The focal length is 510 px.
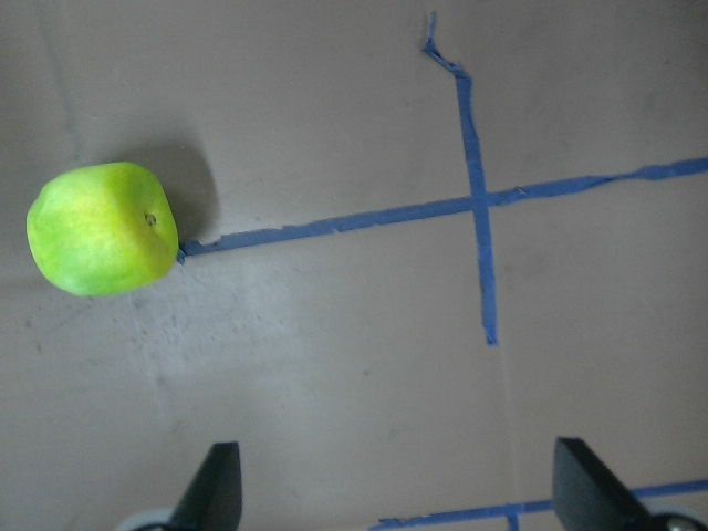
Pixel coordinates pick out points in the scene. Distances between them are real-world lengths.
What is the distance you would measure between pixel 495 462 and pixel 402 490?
7.4 centimetres

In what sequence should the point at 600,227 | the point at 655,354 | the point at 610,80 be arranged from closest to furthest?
the point at 610,80 < the point at 600,227 < the point at 655,354

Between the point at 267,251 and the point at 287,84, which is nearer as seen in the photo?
the point at 287,84

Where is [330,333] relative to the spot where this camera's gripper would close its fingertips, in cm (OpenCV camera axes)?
(-3.2, -0.9, 20.2)

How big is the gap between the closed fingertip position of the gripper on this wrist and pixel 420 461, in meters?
0.25

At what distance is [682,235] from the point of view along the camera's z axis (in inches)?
13.31

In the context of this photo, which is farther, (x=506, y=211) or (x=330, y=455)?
(x=330, y=455)

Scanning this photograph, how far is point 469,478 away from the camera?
389 mm

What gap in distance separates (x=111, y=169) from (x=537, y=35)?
26.5 cm

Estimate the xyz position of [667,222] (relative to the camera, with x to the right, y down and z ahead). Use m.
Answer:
(0.202, -0.026, 0.336)

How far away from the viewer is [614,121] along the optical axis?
321 millimetres

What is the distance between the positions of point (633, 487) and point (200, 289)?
1.167ft

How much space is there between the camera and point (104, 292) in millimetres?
301

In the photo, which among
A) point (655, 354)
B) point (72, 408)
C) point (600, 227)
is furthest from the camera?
point (72, 408)

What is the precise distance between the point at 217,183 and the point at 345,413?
0.618 ft

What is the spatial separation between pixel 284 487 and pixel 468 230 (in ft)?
0.79

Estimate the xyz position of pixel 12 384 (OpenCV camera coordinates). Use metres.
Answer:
(-0.260, 0.092, 0.380)

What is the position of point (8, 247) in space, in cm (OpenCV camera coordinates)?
(-24.5, -1.0, 35.3)

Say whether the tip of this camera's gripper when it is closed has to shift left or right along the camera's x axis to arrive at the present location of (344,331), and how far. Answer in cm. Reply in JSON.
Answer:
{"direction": "left", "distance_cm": 2.2}

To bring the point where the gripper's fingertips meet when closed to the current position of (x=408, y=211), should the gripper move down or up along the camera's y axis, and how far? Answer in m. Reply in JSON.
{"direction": "up", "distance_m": 0.093}

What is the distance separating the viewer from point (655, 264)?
1.127 ft

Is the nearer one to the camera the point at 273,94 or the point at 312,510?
the point at 273,94

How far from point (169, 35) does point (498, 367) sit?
309 mm

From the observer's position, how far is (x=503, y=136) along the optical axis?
32.5 cm

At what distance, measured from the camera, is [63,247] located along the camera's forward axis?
287 millimetres

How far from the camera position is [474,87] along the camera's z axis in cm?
31.8

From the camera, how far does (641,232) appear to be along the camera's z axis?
33.8cm
